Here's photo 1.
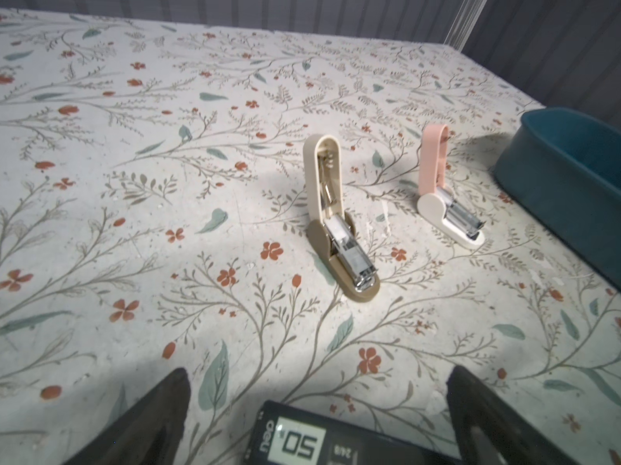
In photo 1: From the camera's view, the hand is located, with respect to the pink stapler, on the left.
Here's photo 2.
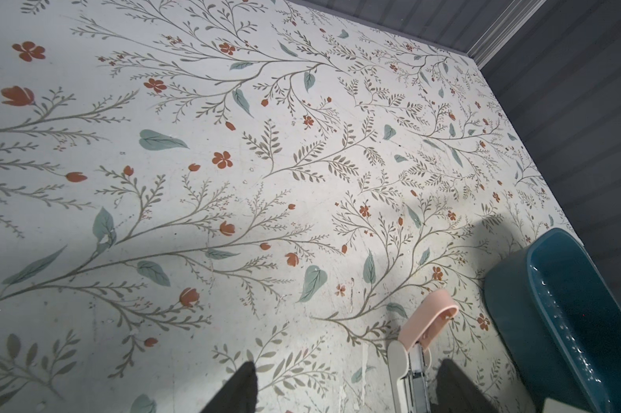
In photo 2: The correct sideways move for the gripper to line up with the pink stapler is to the right.
